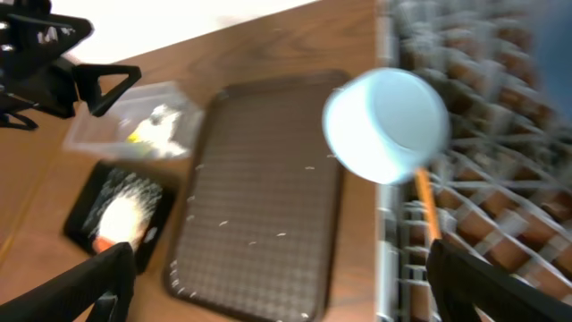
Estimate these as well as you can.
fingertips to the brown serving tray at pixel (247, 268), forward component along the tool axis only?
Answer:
Approximately 10.2 in.
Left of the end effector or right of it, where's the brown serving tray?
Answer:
Left.
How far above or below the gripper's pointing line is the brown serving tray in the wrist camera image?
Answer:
10.3 in down.
